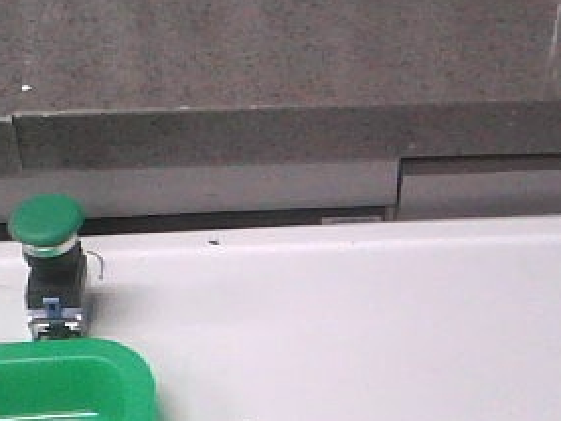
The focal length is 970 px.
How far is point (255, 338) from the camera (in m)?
0.54
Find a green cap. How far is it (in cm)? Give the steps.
Pixel: (48, 220)
Endpoints: (10, 220), (83, 220)
Apparent span = 83 - 10 = 73 px
Actual span ≈ 3.8 cm
Depth = focal length × actual span / apparent span = 970 × 3.8 / 73 = 50.5 cm
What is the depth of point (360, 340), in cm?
53.4
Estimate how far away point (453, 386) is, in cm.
50.7
